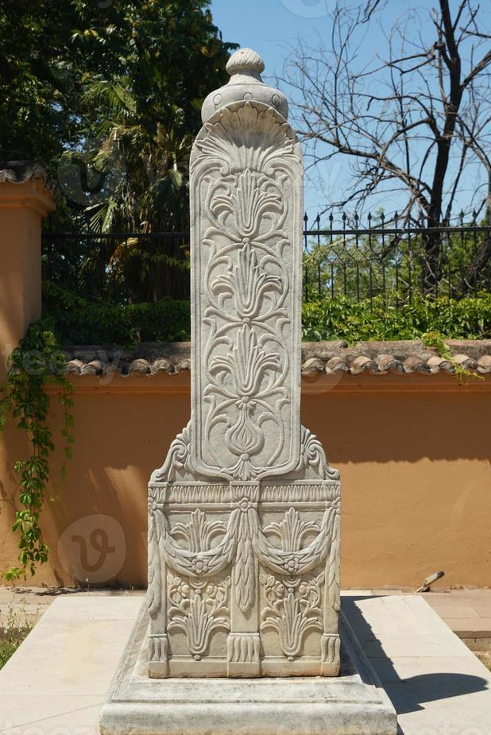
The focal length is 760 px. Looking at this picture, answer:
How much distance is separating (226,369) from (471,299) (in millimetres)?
4898

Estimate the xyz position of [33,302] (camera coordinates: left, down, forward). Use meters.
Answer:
(1.85, -0.57, 6.63)

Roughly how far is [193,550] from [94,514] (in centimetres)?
357

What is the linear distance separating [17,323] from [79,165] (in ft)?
25.4

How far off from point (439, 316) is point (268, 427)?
455 centimetres

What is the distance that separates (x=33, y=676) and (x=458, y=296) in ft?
20.2

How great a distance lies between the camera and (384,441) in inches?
252

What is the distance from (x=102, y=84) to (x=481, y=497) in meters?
10.2

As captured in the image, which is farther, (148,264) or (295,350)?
(148,264)

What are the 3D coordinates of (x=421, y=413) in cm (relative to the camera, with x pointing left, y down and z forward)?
(-148, 39, 640)

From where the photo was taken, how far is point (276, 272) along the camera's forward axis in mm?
3142

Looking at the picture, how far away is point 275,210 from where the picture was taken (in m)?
3.14

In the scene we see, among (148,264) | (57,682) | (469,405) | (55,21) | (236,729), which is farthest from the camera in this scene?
(148,264)

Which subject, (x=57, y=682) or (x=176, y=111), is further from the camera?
(x=176, y=111)

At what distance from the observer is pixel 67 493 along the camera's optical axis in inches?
254

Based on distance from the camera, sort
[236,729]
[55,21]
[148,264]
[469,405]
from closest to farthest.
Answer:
[236,729] < [469,405] < [55,21] < [148,264]

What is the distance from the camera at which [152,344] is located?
672cm

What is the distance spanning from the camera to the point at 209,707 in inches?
113

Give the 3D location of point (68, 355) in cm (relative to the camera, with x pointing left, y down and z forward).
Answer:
(148, -10, 634)

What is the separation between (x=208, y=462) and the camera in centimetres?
310

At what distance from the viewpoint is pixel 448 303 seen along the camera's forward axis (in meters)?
7.41

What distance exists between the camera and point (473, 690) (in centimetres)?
332

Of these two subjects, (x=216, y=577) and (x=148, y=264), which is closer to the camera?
(x=216, y=577)
